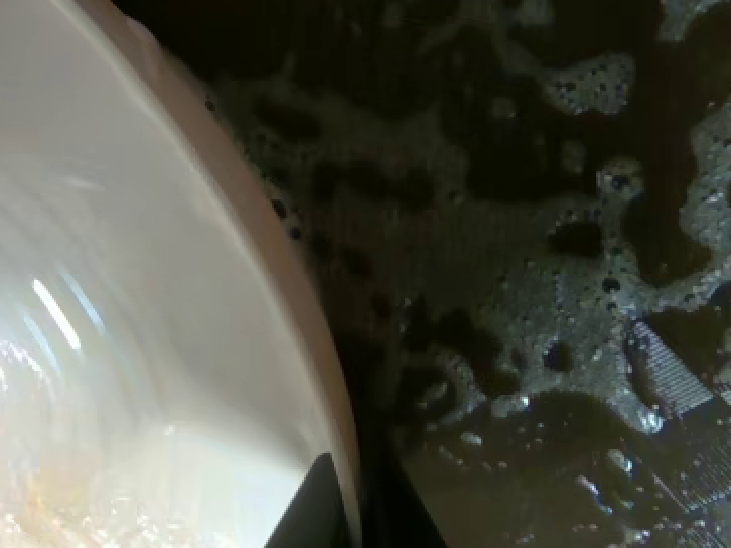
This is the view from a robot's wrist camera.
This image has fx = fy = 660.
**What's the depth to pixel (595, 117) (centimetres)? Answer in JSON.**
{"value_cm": 7.0}

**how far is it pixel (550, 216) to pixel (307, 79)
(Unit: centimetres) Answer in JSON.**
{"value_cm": 3.4}

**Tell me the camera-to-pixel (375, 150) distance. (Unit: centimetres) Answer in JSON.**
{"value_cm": 8.0}

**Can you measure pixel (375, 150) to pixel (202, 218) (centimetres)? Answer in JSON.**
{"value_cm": 2.6}

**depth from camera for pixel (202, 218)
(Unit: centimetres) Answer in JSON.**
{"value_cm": 8.9}

